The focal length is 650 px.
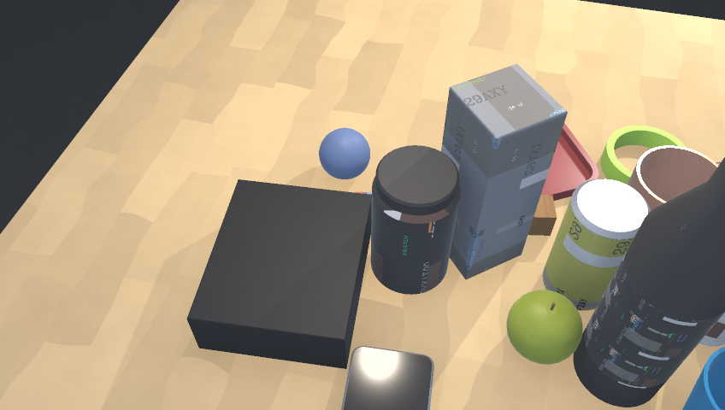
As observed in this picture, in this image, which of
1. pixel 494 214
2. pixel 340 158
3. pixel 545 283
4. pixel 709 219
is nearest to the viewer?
pixel 709 219

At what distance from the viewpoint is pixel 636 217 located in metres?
0.536

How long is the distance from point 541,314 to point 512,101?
0.182 metres

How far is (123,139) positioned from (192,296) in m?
0.247

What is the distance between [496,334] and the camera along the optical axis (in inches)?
23.73

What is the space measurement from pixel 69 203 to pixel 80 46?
146.4 centimetres

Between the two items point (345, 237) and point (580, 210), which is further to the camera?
point (345, 237)

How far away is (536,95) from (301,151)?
31.6 cm

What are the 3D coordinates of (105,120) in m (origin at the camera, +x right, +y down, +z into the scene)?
(-0.313, -0.103, 0.788)

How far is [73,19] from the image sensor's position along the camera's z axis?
2067 millimetres

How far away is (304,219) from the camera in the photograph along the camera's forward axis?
0.619m

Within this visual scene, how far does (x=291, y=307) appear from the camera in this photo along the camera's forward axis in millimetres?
558

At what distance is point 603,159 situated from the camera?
0.733 metres

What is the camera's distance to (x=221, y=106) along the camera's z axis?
80.5cm

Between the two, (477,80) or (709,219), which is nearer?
(709,219)

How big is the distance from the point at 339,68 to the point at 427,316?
0.382m

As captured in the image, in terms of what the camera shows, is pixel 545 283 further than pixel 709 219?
Yes

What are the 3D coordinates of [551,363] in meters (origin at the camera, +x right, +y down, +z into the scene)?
(0.164, 0.137, 0.561)

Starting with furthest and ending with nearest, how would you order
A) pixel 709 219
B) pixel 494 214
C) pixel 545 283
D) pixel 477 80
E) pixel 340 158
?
pixel 340 158 > pixel 545 283 > pixel 494 214 > pixel 477 80 > pixel 709 219

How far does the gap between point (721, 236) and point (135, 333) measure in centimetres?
48.9

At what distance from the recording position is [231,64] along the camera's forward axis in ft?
2.813

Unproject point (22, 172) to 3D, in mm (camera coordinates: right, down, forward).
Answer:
(-864, -84, 1645)

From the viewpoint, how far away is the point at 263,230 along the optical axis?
0.612 m
